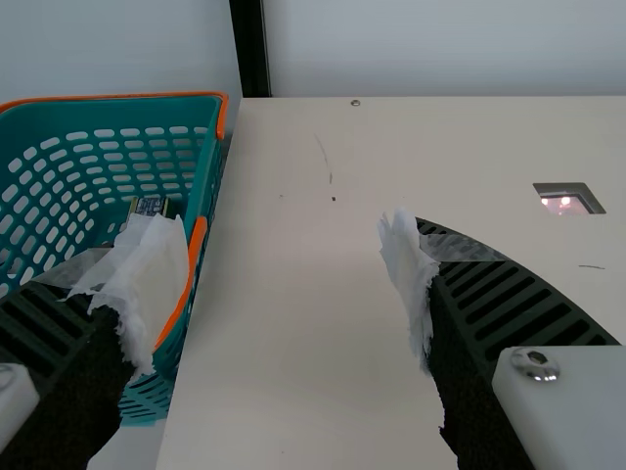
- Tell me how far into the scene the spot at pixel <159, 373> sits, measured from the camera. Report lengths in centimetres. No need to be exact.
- About 28 cm.
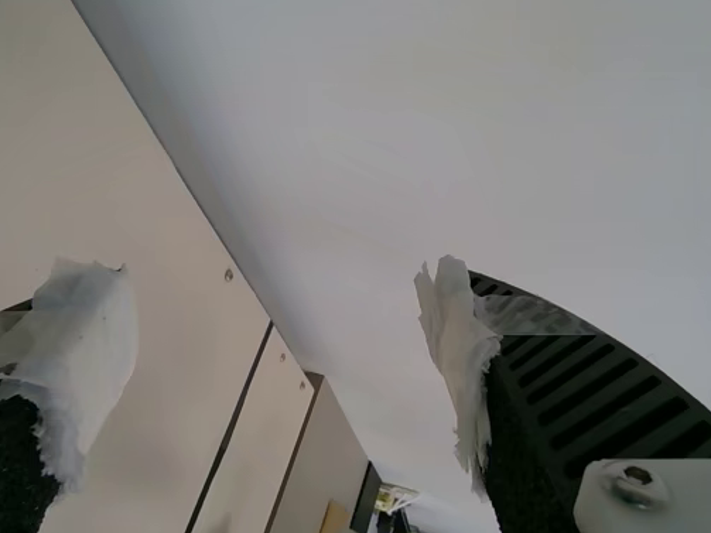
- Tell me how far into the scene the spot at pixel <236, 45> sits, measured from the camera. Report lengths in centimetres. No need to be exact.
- About 41 cm.
